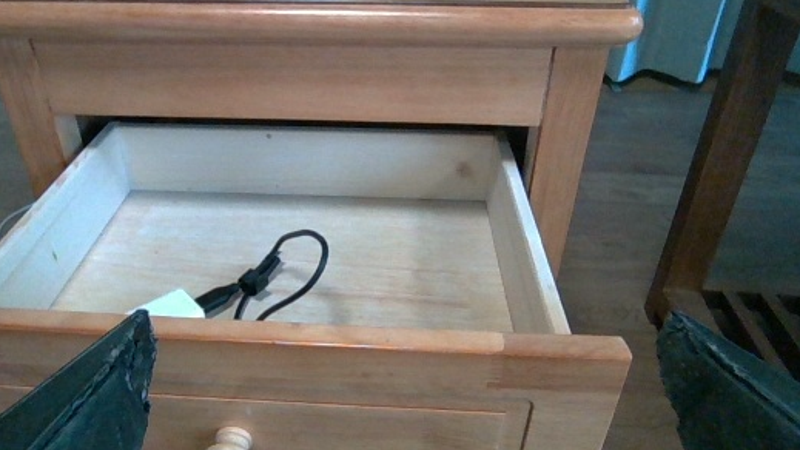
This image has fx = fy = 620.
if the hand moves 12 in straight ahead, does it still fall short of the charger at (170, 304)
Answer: Nope
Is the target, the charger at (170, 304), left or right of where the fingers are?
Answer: Left
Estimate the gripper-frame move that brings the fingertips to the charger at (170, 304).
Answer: Left 5.0 in / down 8.1 in / forward 9.6 in
